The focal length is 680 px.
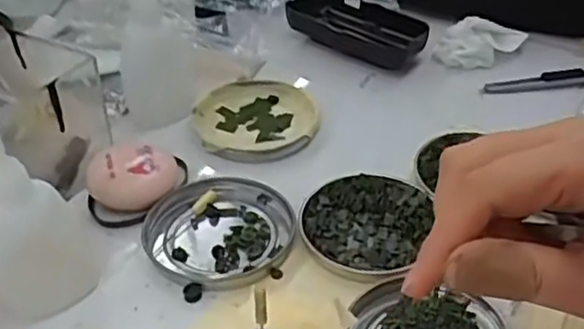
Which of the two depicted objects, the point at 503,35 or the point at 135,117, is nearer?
the point at 135,117

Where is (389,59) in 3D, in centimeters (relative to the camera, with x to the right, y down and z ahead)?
(7.4, -7.9, 51.7)

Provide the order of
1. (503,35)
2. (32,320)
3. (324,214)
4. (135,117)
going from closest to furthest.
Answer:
1. (32,320)
2. (324,214)
3. (135,117)
4. (503,35)

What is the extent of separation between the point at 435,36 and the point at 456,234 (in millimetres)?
345

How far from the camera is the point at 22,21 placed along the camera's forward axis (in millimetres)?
557

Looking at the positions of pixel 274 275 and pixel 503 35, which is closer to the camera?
pixel 274 275

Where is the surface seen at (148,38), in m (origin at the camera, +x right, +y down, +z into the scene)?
(-0.084, -0.074, 0.427)

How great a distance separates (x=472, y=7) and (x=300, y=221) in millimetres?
385

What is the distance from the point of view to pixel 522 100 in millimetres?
492

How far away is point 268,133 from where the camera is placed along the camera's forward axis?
1.488 feet

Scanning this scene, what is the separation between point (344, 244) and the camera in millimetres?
370

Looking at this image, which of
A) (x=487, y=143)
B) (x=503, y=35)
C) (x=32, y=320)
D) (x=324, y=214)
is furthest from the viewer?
(x=503, y=35)

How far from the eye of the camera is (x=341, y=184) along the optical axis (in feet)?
1.303

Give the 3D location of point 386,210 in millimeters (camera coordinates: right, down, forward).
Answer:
(54, 26, 385)

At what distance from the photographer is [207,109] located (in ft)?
1.551

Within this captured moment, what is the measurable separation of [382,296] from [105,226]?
16.0 centimetres

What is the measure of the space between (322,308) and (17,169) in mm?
143

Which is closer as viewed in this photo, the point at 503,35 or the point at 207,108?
the point at 207,108

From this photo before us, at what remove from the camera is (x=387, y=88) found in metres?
0.506

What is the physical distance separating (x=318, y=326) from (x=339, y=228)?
0.321 ft

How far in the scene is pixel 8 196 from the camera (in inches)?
12.00

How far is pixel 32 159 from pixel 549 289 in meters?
0.295

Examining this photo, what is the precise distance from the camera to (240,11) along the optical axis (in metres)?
0.559
